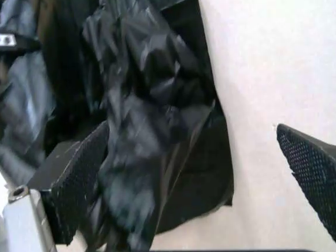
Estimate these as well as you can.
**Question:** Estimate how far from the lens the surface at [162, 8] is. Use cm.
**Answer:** ~29.7 centimeters

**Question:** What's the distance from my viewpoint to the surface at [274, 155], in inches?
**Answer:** ~13.9 inches

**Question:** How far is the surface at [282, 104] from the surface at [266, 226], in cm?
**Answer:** ~21.3 centimeters

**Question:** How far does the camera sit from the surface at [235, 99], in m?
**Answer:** ~0.343 meters

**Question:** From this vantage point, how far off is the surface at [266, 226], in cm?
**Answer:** ~41.2 centimeters

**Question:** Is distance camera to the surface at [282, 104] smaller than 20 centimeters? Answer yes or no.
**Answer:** No

